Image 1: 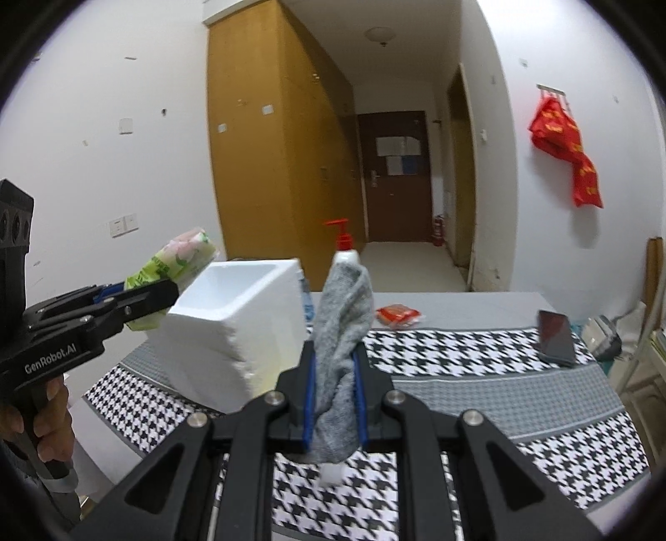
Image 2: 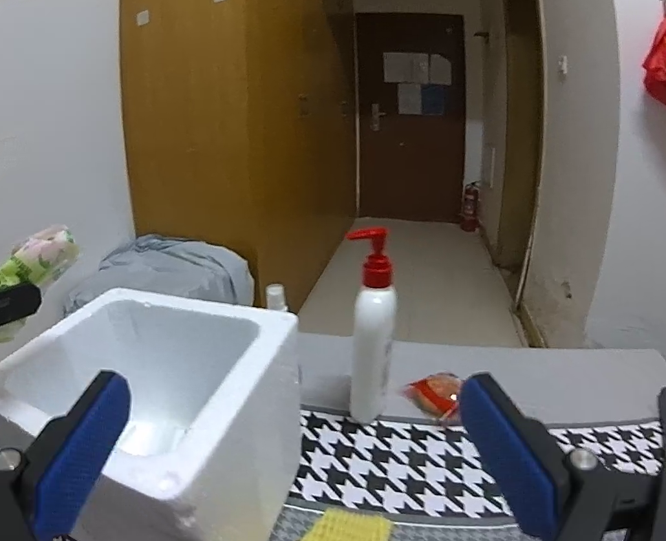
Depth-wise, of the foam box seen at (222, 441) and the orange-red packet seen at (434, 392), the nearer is the foam box.
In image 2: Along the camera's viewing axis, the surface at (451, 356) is 19.8 in out.
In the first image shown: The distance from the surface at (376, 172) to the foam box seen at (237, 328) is 150.2 in.
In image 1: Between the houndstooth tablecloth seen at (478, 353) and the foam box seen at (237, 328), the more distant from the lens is the houndstooth tablecloth.
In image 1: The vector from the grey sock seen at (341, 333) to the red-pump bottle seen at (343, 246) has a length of 13.0 in.
